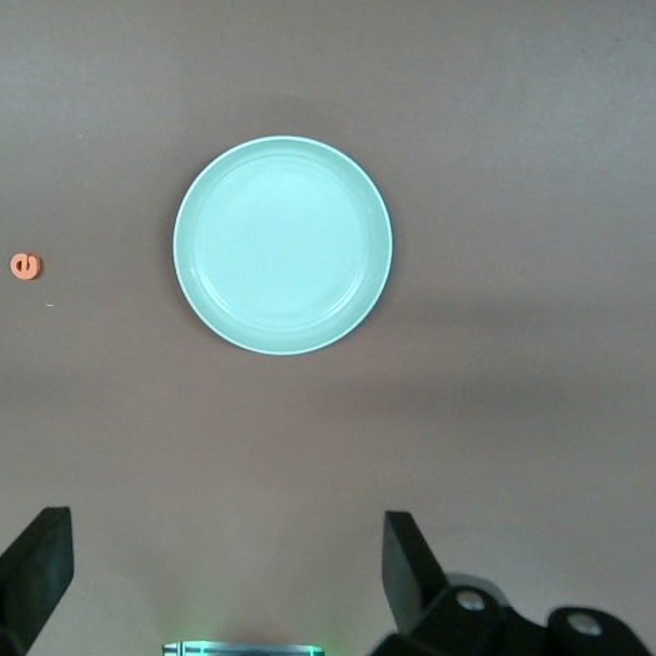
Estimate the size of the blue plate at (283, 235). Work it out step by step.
True size ≈ 19.8 cm
Edges: (282, 137), (282, 354)
Size in the image = 354 - 137 = 217 px
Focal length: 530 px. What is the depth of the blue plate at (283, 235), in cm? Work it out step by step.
Distance = focal length · true size / size in the image = 530 · 19.8 / 217 = 48.4 cm
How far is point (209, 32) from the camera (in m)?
0.452
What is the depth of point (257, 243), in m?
0.497
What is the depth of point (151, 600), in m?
0.616
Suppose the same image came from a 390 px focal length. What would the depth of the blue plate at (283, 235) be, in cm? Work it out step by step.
Distance = focal length · true size / size in the image = 390 · 19.8 / 217 = 35.6 cm
